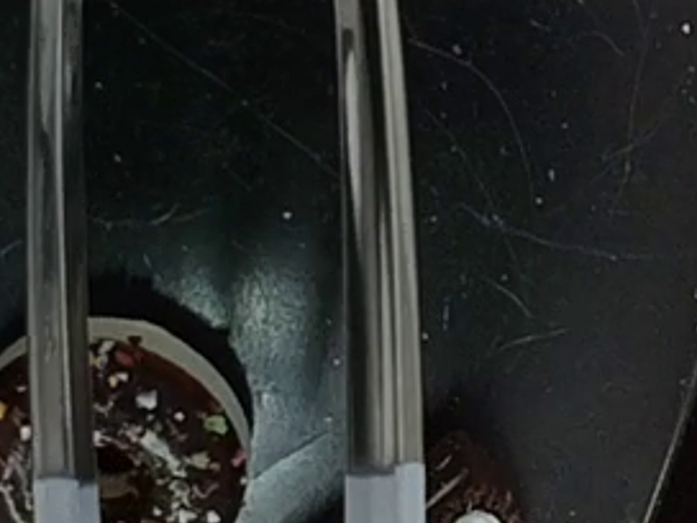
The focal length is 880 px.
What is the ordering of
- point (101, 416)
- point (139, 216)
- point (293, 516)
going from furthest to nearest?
point (293, 516) > point (139, 216) > point (101, 416)

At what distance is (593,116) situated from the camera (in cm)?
20.8

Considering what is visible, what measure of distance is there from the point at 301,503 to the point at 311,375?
0.037 m

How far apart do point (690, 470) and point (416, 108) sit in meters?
0.127

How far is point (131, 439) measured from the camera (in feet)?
0.597

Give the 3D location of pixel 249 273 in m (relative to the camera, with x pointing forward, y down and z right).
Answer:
(0.208, 0.003, -0.023)

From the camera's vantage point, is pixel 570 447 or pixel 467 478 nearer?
pixel 467 478

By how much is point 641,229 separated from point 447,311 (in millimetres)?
54

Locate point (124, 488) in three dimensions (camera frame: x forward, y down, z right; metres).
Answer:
(0.188, 0.051, -0.049)

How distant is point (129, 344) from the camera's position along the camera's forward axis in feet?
0.613

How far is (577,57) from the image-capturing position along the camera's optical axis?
20.4cm

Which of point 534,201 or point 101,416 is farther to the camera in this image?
point 534,201

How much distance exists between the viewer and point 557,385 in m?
0.226

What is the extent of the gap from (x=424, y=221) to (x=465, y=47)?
0.042 metres

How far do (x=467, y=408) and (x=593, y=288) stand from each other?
0.145 ft

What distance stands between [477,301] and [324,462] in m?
0.057

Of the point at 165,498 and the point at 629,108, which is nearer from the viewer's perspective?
the point at 165,498

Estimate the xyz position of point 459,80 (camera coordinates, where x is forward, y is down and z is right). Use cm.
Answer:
(20.2, -4.2, 2.6)

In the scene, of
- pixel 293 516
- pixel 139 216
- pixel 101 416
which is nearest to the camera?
pixel 101 416

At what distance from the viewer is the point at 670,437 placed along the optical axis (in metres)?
0.234

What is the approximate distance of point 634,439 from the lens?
233mm

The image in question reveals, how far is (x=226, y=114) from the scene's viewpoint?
7.78 inches

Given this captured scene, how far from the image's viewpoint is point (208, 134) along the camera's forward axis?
7.81 inches
